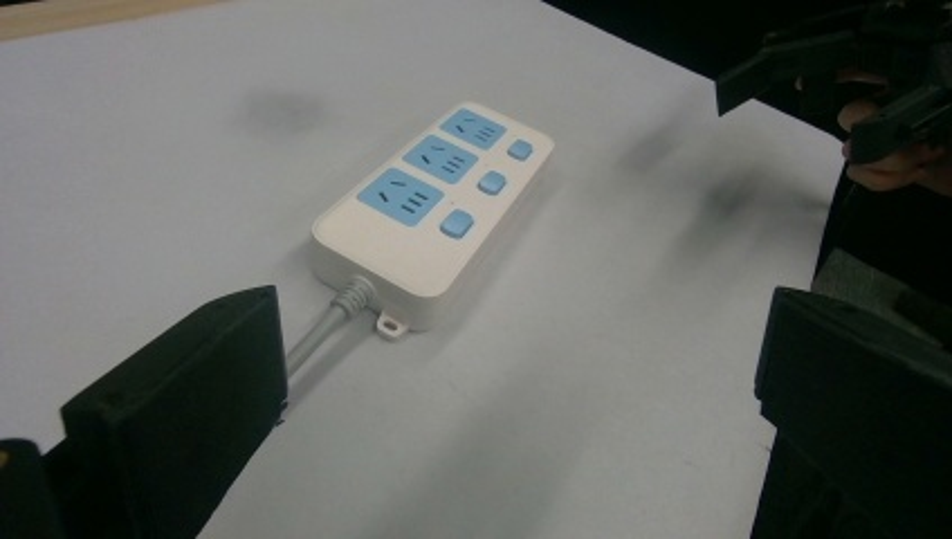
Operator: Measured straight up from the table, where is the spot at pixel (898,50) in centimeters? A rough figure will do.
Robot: Approx. 13 centimeters.
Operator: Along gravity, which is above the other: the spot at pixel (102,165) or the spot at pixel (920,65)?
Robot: The spot at pixel (920,65).
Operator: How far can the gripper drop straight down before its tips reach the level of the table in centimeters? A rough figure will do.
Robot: Approx. 11 centimeters.
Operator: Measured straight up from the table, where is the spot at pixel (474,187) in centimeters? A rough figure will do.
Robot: Approx. 3 centimeters.
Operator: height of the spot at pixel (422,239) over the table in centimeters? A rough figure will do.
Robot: Approx. 3 centimeters.
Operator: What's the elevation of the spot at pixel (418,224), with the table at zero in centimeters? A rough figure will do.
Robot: Approx. 3 centimeters.
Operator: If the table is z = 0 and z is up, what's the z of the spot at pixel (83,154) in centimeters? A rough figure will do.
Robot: Approx. 0 centimeters.
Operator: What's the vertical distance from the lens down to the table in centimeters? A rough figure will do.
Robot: Approx. 20 centimeters.
